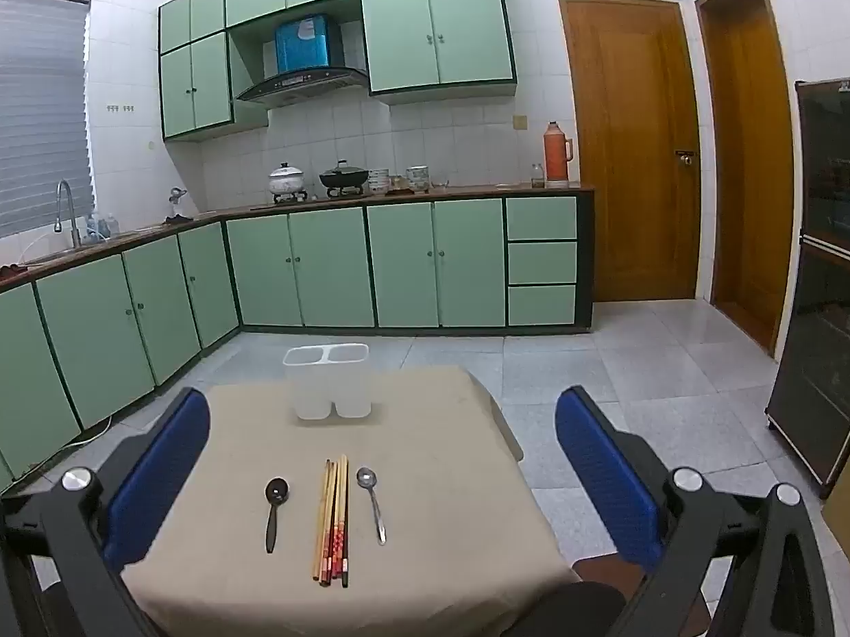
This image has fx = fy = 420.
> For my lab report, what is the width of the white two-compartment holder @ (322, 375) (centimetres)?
13.8cm
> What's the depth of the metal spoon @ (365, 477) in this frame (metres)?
0.583m
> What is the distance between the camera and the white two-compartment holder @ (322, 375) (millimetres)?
722mm
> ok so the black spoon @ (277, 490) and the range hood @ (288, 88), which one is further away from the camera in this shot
the range hood
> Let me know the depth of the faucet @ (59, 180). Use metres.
1.804m
